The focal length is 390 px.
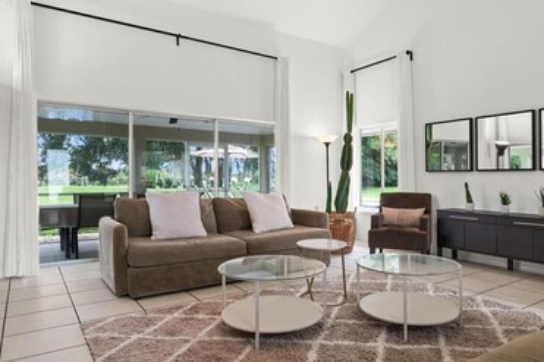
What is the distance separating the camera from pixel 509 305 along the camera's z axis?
291 cm

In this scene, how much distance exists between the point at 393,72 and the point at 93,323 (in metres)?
5.05

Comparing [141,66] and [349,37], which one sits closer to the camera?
[141,66]

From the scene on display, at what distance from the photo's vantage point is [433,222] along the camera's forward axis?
479cm

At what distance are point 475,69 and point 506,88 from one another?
495 millimetres

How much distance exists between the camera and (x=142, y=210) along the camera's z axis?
4059 millimetres

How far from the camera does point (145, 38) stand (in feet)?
16.7

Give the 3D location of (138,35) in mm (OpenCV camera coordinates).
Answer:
(-1624, -1793, 5055)

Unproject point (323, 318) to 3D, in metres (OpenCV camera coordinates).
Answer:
(0.37, 0.98, 2.73)

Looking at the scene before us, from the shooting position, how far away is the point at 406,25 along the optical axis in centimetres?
555

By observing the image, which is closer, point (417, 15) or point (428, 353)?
point (428, 353)

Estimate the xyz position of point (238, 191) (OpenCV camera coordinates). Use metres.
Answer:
(-0.48, 0.16, 5.88)

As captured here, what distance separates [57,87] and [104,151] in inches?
33.6

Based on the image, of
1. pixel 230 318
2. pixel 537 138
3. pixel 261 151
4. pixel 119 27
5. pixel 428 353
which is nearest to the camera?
pixel 428 353

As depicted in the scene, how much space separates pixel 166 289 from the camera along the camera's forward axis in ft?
11.4

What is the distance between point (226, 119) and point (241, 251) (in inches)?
97.7

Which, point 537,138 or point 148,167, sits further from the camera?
point 148,167

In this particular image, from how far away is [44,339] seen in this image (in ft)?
8.60

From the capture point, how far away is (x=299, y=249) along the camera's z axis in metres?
4.28

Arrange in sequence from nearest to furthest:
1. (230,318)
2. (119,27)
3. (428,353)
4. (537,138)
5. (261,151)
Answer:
(428,353)
(230,318)
(537,138)
(119,27)
(261,151)

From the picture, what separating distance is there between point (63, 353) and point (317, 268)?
1.61 m

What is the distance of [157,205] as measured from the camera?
3.98 metres

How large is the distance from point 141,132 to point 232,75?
1.52 metres
